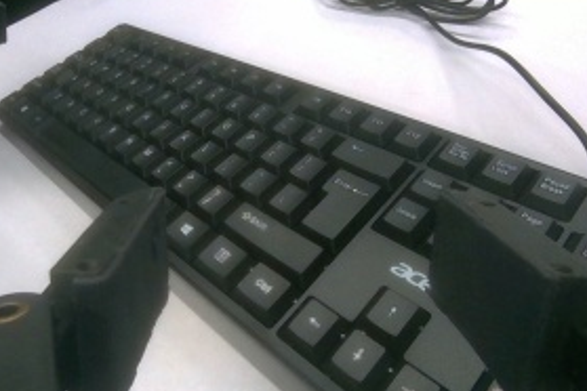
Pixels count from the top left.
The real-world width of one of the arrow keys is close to 12 millimeters.
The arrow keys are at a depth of 151 millimeters.
